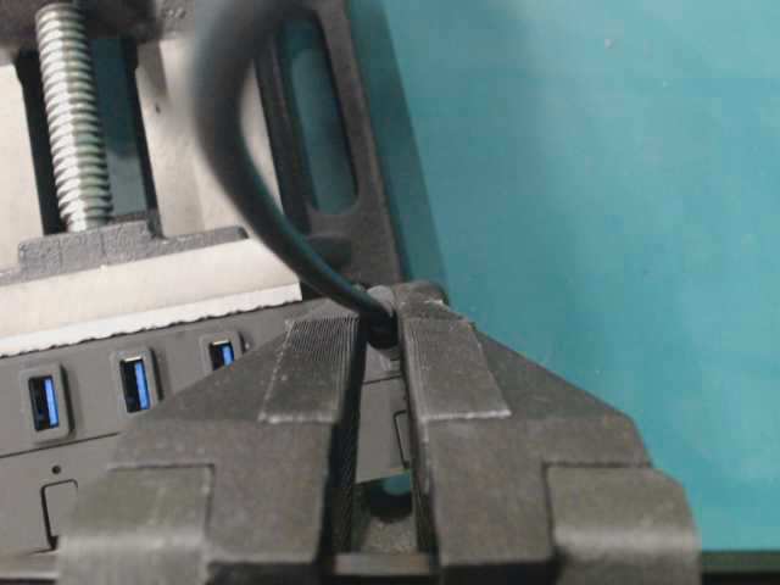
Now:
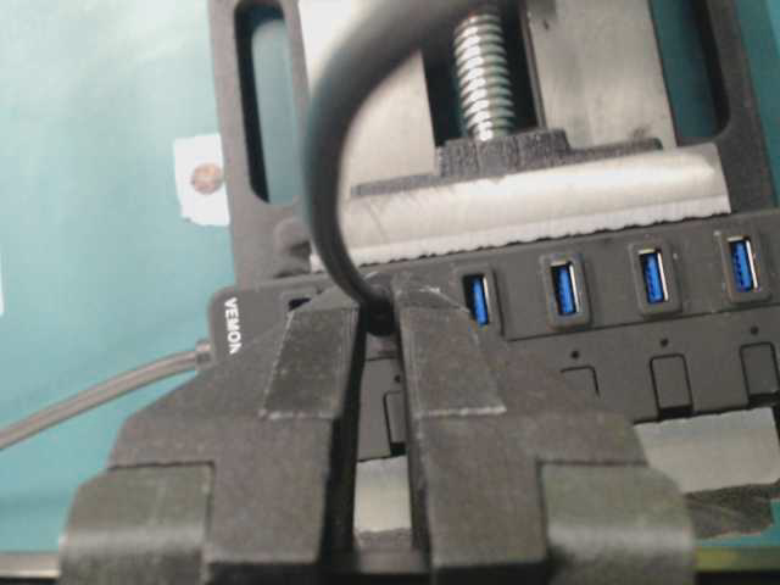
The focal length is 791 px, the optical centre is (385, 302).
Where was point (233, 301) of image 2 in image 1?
out of view
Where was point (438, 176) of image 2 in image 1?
[19, 271]
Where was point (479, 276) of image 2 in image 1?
[48, 376]
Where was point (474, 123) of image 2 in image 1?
[67, 213]
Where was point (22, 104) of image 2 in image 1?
out of view
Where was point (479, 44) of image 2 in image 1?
[73, 133]
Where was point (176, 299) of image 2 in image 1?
out of view
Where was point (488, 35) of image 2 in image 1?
[81, 125]
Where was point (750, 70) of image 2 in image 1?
[377, 148]
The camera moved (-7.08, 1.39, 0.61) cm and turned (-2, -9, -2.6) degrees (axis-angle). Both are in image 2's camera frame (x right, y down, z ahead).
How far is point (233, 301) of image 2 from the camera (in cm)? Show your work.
Match in image 1: out of view, so can't triangulate
Estimated depth ≈ 19.0 cm
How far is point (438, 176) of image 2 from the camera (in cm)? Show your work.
Match in image 1: (19, 271)
Lens distortion: small
Without the rotation = (19, 271) rotated by (2, 9, 2.6) degrees = (162, 233)
Parallax in x = 162 - 438 = -276 px
Pixels from centre = 162 - 385 = -223 px
Depth = (focal length * move right - pixels from centre * move ahead) / parallax = (791 * (-7.08) - (-223) * 0.61) / (-276) = (-5600.28 - (-136.03)) / (-276) = -5464.25 / (-276) = 19.8 cm
